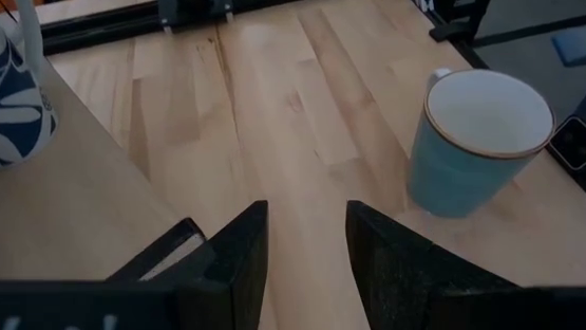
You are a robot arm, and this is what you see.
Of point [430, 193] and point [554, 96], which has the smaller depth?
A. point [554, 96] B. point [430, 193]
B

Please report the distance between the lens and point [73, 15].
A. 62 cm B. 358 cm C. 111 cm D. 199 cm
A

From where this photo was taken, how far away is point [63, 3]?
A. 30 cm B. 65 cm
B

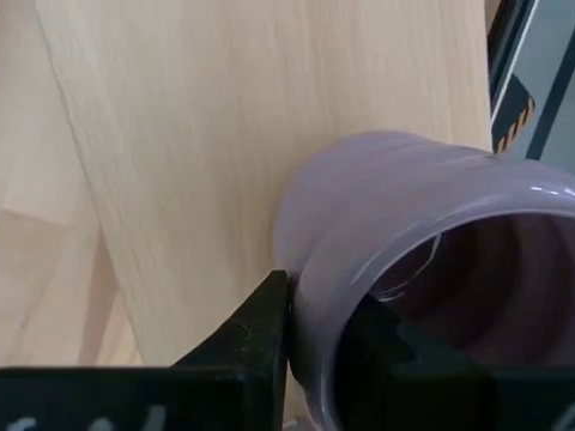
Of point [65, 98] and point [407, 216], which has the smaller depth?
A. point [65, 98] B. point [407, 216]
B

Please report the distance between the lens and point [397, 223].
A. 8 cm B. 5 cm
A

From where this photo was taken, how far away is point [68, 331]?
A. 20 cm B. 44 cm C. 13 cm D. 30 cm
D

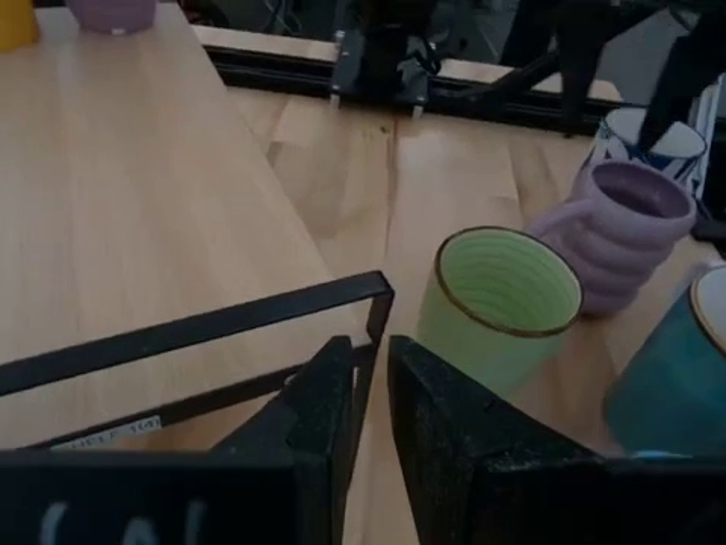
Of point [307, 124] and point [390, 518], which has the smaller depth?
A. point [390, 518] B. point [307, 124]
A

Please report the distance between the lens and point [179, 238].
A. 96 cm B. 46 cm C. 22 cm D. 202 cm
C

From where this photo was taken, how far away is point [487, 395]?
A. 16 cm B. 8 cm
B

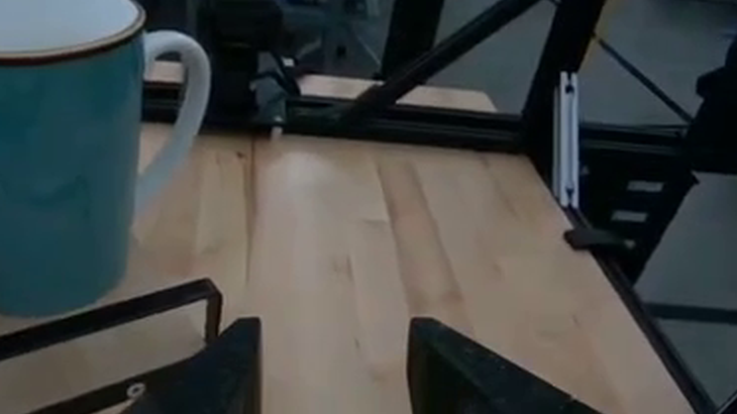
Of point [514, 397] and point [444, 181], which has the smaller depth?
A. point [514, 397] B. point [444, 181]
A

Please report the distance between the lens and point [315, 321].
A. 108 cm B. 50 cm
B

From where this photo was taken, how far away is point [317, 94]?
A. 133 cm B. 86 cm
B

